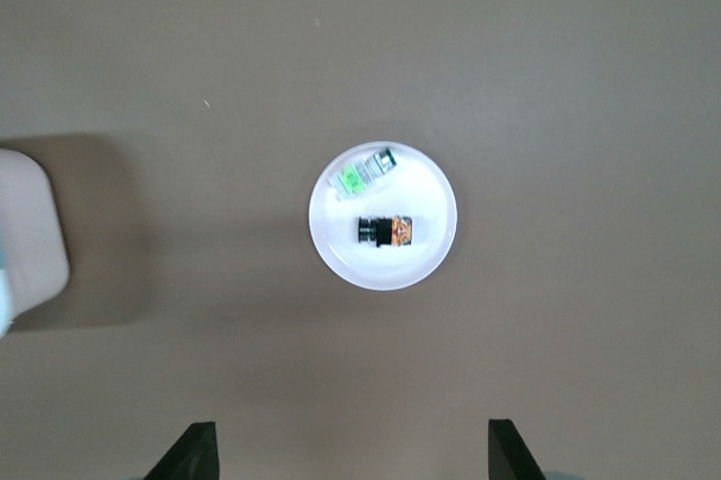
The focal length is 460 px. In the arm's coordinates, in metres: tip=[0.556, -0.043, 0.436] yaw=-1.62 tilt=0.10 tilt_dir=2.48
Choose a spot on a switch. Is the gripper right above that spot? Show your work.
Switch: pixel (385, 228)
Spot straight below the gripper: (390, 243)
Gap right in the picture ~ -0.006 m
Gap up in the picture ~ 0.018 m
Picture right, in the arm's axes = (cos(yaw), sin(yaw)) = (cos(-1.62), sin(-1.62)) = (-0.049, -0.999)
Picture up, in the arm's axes = (-sin(yaw), cos(yaw)) = (0.999, -0.049)
Move = gap right * picture right + gap up * picture up = -0.006 * (-0.049, -0.999) + 0.018 * (0.999, -0.049) = (0.018, 0.005) m
Goal = tip + move = (0.556, -0.043) + (0.018, 0.005) = (0.574, -0.038) m
Distance to move = sqrt(0.018**2 + 0.005**2) = 0.019 m
Lined up (within 0.02 m)? 0.019 < 0.02, so yes
